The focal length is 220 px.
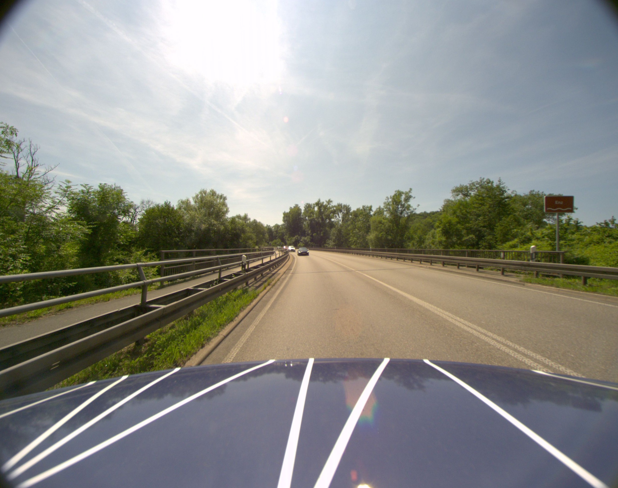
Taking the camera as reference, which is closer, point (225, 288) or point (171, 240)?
point (225, 288)

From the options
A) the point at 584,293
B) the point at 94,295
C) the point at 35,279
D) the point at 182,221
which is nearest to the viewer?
the point at 584,293

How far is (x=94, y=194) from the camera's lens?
8991mm

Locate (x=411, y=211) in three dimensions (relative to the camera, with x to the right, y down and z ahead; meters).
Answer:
(15.27, -4.85, 32.88)

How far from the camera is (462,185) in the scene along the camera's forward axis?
74.6m

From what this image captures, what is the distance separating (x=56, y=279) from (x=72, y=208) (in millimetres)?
3398

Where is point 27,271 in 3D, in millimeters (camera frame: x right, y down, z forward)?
(-7532, 753, 6074)

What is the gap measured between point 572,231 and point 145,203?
275ft

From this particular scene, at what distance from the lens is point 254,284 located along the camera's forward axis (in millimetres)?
9550

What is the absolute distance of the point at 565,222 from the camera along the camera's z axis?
11.1 meters

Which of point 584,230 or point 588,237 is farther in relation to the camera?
point 584,230

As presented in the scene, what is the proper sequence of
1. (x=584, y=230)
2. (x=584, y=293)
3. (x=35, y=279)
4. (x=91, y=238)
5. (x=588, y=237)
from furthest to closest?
1. (x=584, y=230)
2. (x=588, y=237)
3. (x=91, y=238)
4. (x=35, y=279)
5. (x=584, y=293)

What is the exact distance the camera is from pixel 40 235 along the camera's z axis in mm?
6729

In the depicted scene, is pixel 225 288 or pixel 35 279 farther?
pixel 35 279

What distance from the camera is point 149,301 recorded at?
20.3 ft

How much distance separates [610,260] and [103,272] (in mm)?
19432

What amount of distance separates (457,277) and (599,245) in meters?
5.91

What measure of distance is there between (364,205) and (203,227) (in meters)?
37.1

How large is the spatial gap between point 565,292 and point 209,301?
31.0 feet

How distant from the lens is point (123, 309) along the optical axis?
17.6ft

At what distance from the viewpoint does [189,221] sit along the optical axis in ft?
115

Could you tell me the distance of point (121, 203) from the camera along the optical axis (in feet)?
32.6

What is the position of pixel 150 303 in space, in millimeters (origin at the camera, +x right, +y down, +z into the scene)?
(-4200, 1596, 5967)
